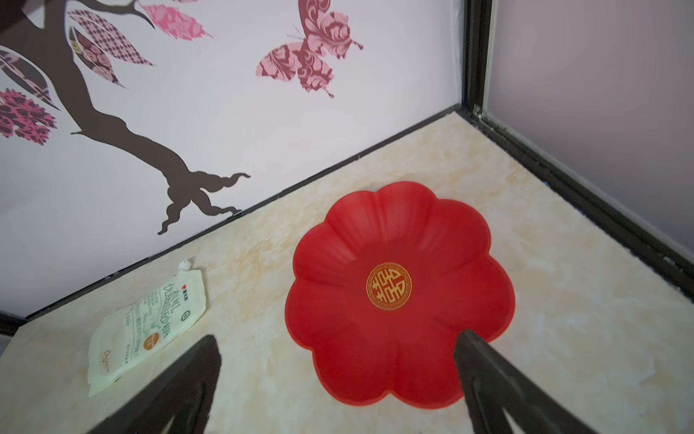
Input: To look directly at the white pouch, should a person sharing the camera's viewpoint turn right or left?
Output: left
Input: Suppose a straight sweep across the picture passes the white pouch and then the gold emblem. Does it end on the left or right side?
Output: right
